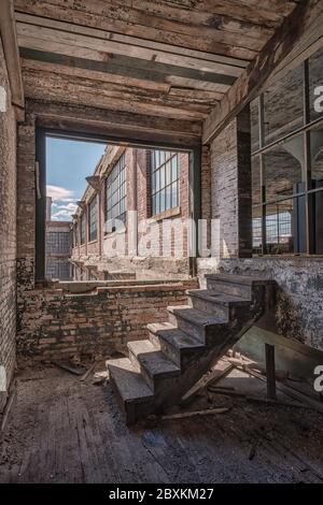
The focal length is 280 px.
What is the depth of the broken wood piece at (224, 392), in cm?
298.3
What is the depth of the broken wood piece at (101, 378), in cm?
335.7
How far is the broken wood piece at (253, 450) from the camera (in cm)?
209.2
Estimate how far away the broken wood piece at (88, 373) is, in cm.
347.9
